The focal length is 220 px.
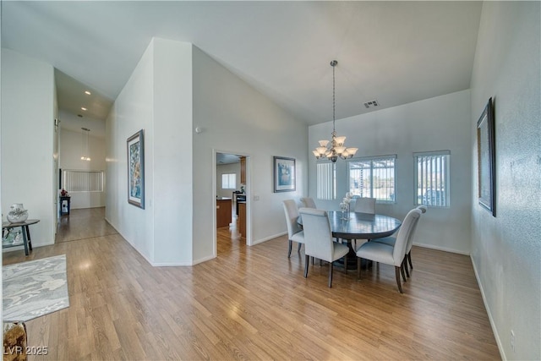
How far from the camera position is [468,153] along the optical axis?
409 centimetres

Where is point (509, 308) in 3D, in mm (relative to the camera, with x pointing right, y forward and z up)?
(1921, 1778, -1027)

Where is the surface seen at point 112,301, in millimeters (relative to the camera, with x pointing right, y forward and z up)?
(-1900, 2664, -1457)

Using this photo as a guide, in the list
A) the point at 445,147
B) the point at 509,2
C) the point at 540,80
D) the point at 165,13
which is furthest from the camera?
the point at 445,147

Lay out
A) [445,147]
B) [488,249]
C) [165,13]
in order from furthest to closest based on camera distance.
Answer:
[445,147] → [165,13] → [488,249]

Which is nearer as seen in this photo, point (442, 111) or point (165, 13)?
point (165, 13)

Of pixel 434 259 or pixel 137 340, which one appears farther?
pixel 434 259

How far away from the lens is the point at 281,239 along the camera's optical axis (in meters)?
5.19

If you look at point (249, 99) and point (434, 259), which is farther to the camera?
point (249, 99)

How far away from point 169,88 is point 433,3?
3806 mm

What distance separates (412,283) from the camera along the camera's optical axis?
307 centimetres

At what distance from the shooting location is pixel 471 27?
2959 millimetres

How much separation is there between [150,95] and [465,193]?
231 inches

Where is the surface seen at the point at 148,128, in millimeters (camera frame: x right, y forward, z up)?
(-2073, 3752, 875)

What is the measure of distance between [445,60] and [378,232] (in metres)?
2.97

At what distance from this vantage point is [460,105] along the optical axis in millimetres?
4172

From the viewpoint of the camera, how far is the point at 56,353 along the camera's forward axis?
1.95m

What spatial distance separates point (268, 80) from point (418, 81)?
279 centimetres

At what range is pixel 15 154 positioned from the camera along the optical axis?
428 cm

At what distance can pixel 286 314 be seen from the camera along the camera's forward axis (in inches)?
96.3

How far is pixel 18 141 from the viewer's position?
430 cm

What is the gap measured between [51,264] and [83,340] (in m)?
2.45

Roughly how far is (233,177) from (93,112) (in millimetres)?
6471
